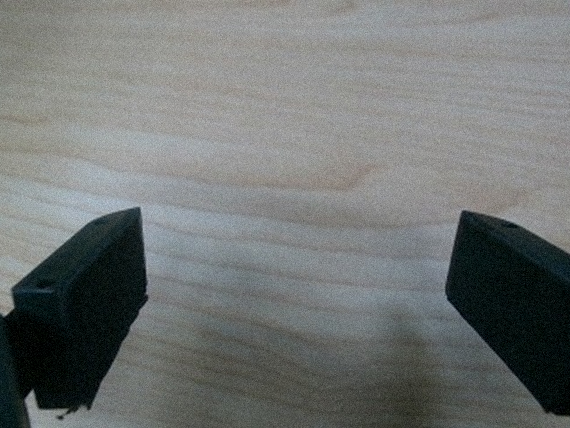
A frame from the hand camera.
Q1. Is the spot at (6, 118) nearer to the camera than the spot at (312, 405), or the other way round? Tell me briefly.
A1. The spot at (312, 405) is nearer.

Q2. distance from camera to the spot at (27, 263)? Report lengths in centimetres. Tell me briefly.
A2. 12.3 cm, roughly.

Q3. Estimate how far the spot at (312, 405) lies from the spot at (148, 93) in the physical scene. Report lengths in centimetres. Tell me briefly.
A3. 13.5 cm or so.

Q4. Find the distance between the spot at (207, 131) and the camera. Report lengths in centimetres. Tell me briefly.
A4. It's 15.2 cm away.

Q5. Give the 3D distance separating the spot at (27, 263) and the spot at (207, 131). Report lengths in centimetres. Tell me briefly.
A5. ~7.9 cm

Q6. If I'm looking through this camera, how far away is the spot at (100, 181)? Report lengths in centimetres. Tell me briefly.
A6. Around 14.0 cm.

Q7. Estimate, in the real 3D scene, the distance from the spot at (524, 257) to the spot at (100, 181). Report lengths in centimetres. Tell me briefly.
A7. Straight line: 13.2 cm.

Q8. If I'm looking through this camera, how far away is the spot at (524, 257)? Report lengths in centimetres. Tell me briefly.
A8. Around 7.5 cm.

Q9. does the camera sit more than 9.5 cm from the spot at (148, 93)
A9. yes

